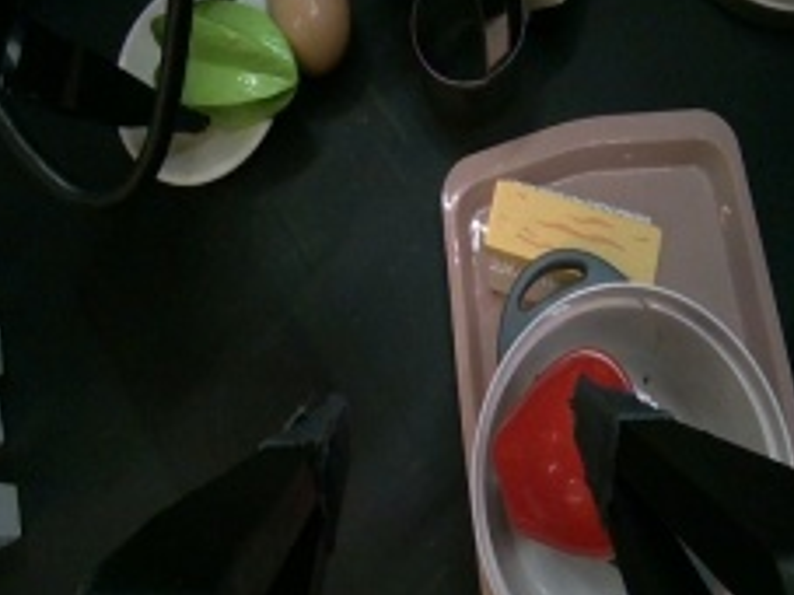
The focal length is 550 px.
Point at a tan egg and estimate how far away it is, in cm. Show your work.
Position in the image: (309, 1)
Endpoints: (267, 3), (348, 3)
Size in pixels = 348 - 267 = 81 px
Actual size ≈ 4.0 cm
Depth = focal length × actual size / size in pixels = 550 × 4.0 / 81 = 27.2 cm
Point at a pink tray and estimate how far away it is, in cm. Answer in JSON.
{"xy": [683, 169], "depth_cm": 27.1}
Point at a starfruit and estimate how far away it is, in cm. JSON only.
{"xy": [243, 71], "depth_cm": 26.7}
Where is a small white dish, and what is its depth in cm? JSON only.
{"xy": [208, 155], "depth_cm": 29.3}
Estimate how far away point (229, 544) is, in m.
0.081
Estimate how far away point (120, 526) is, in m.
0.267
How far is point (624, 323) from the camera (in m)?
0.220
